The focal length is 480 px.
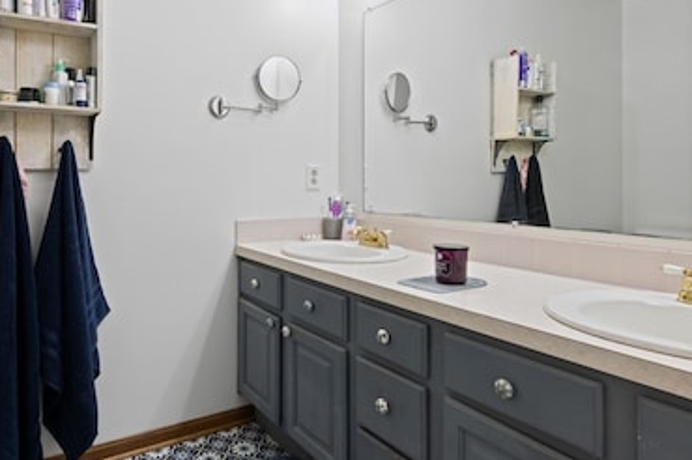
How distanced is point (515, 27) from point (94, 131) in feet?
5.12

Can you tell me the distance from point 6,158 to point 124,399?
41.2 inches

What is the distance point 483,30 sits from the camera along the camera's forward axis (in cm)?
182

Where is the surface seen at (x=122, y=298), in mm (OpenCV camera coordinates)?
(-893, 270, 1807)

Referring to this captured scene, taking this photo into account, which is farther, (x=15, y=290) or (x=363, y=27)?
(x=363, y=27)

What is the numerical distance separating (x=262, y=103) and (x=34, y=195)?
3.40 feet

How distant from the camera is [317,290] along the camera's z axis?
1654mm

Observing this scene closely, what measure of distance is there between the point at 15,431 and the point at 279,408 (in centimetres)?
91

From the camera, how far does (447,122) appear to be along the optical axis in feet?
6.54

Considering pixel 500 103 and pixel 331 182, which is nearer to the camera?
pixel 500 103

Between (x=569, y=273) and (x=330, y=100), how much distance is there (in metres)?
1.31

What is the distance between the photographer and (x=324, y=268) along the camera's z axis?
1.62 meters

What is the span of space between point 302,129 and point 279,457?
1.42 metres

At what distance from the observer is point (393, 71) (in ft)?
7.10

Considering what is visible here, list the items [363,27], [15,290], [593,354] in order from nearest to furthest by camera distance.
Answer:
[593,354]
[15,290]
[363,27]

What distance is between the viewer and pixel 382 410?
146cm

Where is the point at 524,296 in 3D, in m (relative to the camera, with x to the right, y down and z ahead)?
(0.43, 0.16, 1.36)

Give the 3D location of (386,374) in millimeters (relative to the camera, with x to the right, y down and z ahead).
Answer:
(93, 397, 1438)

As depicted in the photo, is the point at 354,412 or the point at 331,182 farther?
the point at 331,182

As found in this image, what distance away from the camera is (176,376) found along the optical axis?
2.00 metres

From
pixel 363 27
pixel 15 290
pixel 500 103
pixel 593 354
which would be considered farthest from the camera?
pixel 363 27

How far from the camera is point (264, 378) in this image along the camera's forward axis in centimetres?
197

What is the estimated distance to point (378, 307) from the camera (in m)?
1.44
